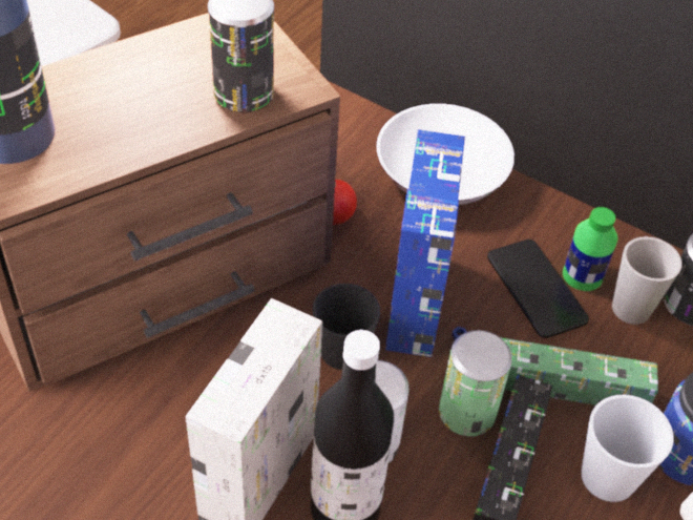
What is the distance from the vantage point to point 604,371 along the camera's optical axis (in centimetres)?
121.2

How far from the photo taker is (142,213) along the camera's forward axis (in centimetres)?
108.9

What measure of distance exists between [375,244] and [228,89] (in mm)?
368

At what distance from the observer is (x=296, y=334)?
3.356 ft

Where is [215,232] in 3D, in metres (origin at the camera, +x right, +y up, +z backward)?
(-0.147, 0.031, -1.176)

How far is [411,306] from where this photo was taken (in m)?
1.20

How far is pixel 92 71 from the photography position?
115.4cm

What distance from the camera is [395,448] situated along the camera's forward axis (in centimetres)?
115.8

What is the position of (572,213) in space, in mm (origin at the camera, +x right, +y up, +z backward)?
(312, 64, -1441)

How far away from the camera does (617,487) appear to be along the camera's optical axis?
3.694 ft

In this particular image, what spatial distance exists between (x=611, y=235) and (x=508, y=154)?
217mm

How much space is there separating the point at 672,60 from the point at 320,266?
625 mm

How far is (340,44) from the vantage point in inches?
75.07

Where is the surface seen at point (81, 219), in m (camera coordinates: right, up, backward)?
(-0.266, 0.041, -1.047)

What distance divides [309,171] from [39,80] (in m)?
0.32

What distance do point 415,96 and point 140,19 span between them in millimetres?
1186

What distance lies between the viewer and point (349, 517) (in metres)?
1.08

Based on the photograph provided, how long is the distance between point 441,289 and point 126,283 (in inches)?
13.79
